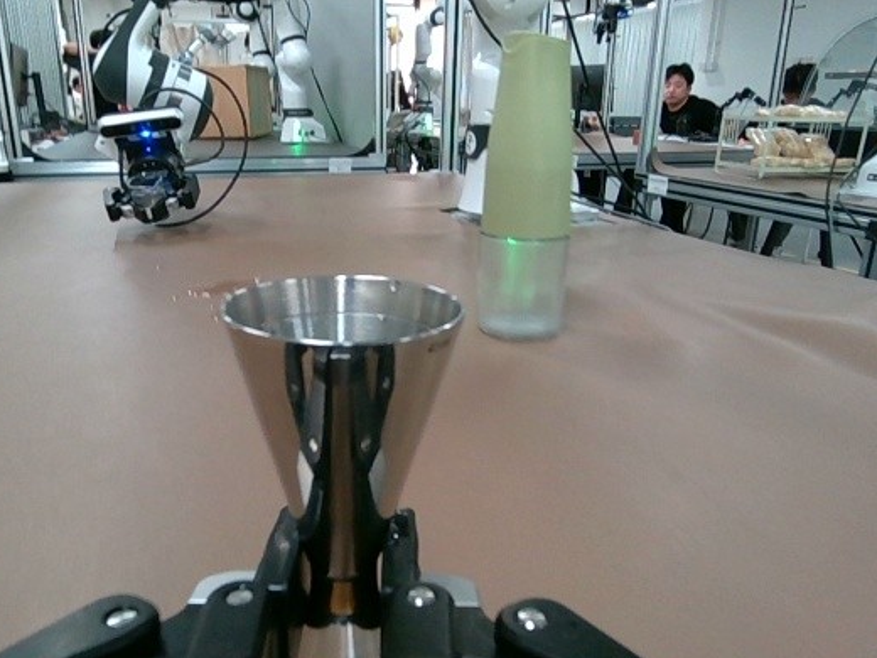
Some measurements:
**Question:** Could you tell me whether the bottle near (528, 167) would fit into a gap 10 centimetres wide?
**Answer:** Yes.

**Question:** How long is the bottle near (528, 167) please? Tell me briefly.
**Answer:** Around 23.1 centimetres, longest side.

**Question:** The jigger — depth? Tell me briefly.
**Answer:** Depth: 10.9 centimetres.

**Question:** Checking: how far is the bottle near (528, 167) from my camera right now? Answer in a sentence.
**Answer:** I'd say 49.1 centimetres.

